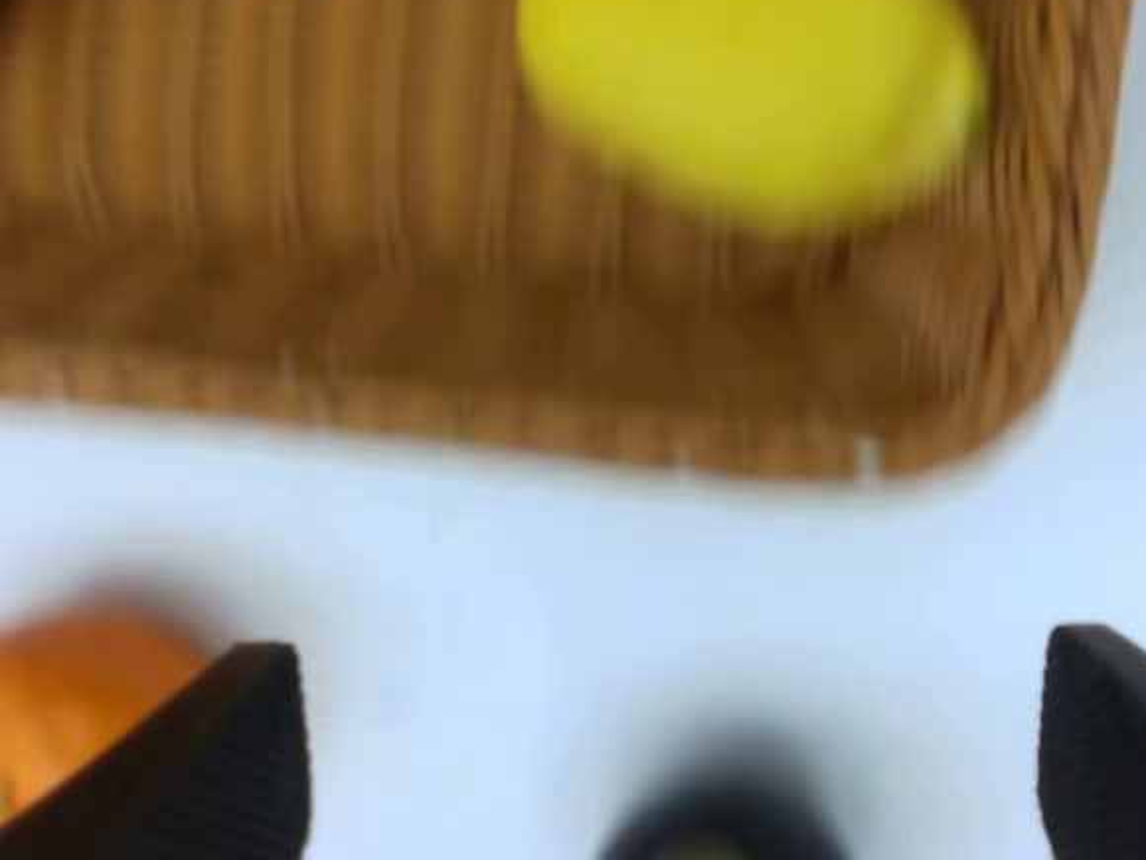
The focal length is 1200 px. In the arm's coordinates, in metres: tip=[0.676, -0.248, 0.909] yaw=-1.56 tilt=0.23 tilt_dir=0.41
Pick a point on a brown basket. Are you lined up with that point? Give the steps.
Brown basket: pixel (291, 198)
Going straight down, the gripper lands at: (682, 427)
Gap right in the picture ≈ -0.098 m
Gap up in the picture ≈ 0.042 m
Picture right, in the arm's axes = (cos(yaw), sin(yaw)) = (cos(-1.56), sin(-1.56)) = (0.011, -1.000)
Picture up, in the arm's axes = (-sin(yaw), cos(yaw)) = (1.000, 0.011)
Move = gap right · picture right + gap up · picture up = -0.098 · (0.011, -1.000) + 0.042 · (1.000, 0.011) = (0.041, 0.098) m
New position = tip + move = (0.676, -0.248) + (0.041, 0.098) = (0.717, -0.150) m
Length of the move = √(0.041² + 0.098²) = 0.106 m
Lined up (within 0.02 m)? 0.106 ≥ 0.02, so no
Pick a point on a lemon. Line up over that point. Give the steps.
Lemon: pixel (775, 64)
Going straight down, the gripper lands at: (682, 427)
Gap right in the picture ≈ 0.017 m
Gap up in the picture ≈ 0.070 m
Picture right, in the arm's axes = (cos(yaw), sin(yaw)) = (cos(-1.56), sin(-1.56)) = (0.011, -1.000)
Picture up, in the arm's axes = (-sin(yaw), cos(yaw)) = (1.000, 0.011)
Move = gap right · picture right + gap up · picture up = 0.017 · (0.011, -1.000) + 0.070 · (1.000, 0.011) = (0.070, -0.016) m
New position = tip + move = (0.676, -0.248) + (0.070, -0.016) = (0.746, -0.264) m
Length of the move = √(0.070² + (-0.016)²) = 0.072 m
Lined up before moving (within 0.02 m)? 0.072 ≥ 0.02, so no
